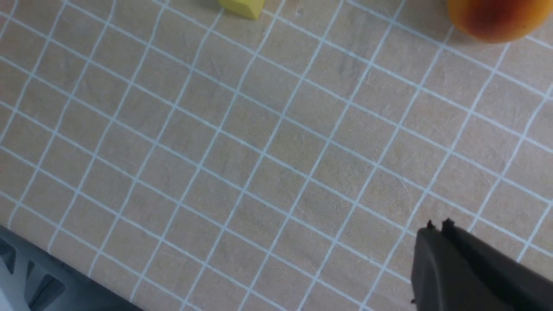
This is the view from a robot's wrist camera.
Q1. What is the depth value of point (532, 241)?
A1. 33.7 centimetres.

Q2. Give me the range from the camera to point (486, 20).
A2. 28.8 centimetres.

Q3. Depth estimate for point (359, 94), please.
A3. 35.3 centimetres.

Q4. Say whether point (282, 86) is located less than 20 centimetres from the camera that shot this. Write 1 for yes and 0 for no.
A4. 0

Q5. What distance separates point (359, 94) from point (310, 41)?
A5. 6.5 centimetres.

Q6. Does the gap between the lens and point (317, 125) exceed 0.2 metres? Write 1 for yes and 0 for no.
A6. 1

